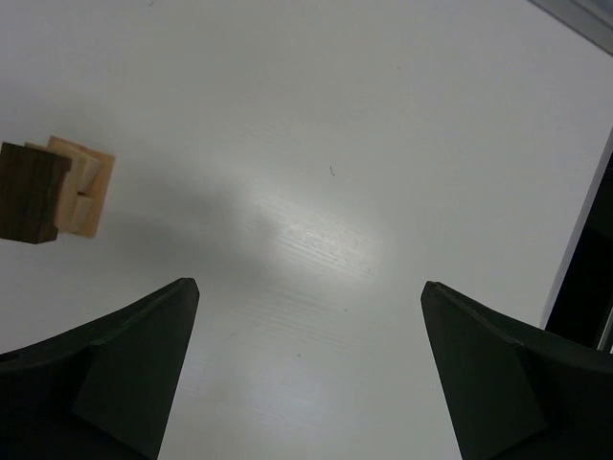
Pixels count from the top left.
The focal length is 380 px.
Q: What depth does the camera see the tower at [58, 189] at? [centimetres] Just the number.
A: 24.9
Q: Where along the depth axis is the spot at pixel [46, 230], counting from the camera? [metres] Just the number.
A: 0.246
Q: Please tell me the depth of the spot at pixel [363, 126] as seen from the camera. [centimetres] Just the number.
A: 38.3
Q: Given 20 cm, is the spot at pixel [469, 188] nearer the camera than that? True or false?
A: False
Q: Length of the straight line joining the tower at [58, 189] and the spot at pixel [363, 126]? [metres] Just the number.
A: 0.270
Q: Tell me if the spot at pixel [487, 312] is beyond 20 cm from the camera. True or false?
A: False
